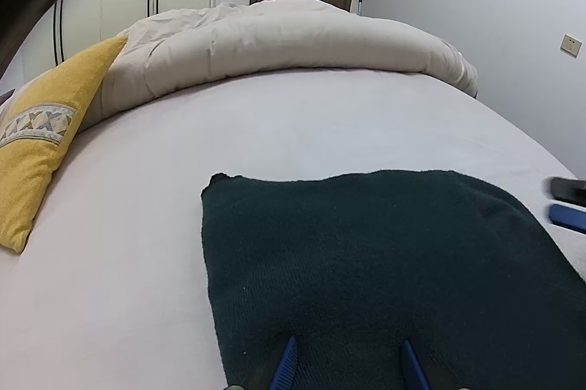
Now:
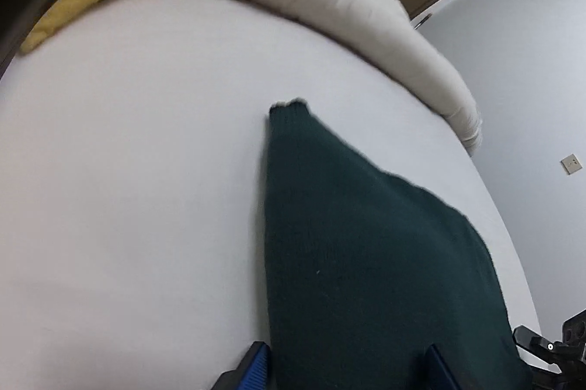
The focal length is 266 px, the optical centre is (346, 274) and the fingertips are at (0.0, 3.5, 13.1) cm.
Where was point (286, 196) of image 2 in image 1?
[224, 273]
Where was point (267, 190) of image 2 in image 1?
[208, 275]
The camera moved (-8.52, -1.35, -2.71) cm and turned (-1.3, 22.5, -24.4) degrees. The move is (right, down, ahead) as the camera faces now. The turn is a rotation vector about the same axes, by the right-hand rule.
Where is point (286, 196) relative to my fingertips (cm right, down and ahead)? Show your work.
Same point in image 1: (224, 273)
Lens distortion: small
Corrected for the turn = (224, 273) rotated by (1.3, -22.5, 24.4) degrees = (81, 172)
Shift in x = 81 - 286 = -205 px
Pixels from centre = 81 - 346 = -265 px
Depth = (focal length · move right - pixels from centre · move ahead) / shift = (266 · (-8.52) - (-265) · (-2.71)) / (-205) = (-2266.32 - 718.15) / (-205) = -2984.47 / (-205) = 14.6 cm
Right of the camera ≈ -3.5 cm
Down from the camera ≈ -4.4 cm
From the fingertips = (right, down, depth) - fingertips = (-3.5, -4.4, 14.6) - (0.0, 3.5, 13.1) = (-3.5, -7.9, 1.5) cm
If I closed now, would that point be between the fingertips? no
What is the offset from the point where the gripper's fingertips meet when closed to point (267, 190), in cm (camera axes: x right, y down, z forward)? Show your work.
Same point in image 1: (208, 275)
Lens distortion: large, but it mostly cancels out here
Corrected for the turn = (208, 275) rotated by (1.3, -22.5, 24.4) degrees = (54, 162)
Shift in x = 54 - 267 = -213 px
Pixels from centre = 54 - 346 = -292 px
Depth = (focal length · move right - pixels from centre · move ahead) / shift = (266 · (-8.52) - (-292) · (-2.71)) / (-213) = (-2266.32 - 791.32) / (-213) = -3057.64 / (-213) = 14.4 cm
Right of the camera ≈ -4.6 cm
Down from the camera ≈ -4.9 cm
From the fingertips = (right, down, depth) - fingertips = (-4.6, -4.9, 14.4) - (0.0, 3.5, 13.1) = (-4.6, -8.4, 1.3) cm
If I closed now, would that point be between the fingertips? no
